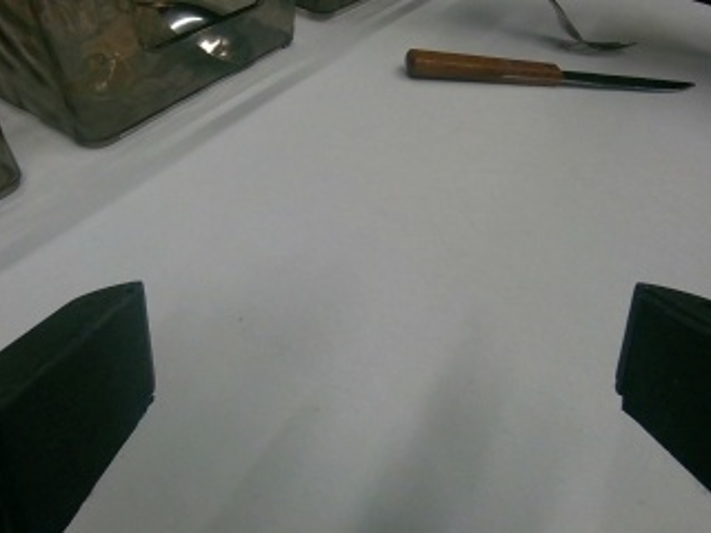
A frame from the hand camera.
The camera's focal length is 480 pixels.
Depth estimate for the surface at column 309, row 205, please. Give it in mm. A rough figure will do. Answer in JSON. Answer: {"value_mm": 202}
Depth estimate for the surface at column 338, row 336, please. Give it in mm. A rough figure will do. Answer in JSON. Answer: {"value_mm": 163}
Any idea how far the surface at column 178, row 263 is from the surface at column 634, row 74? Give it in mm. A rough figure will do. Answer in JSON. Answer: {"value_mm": 333}
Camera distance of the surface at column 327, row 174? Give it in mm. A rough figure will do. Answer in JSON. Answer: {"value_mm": 217}
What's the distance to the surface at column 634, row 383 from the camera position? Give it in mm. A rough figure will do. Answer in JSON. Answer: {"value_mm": 83}
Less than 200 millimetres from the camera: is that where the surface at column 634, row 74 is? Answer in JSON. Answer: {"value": false}
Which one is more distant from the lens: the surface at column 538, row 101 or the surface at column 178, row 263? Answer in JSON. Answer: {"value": "surface at column 538, row 101"}
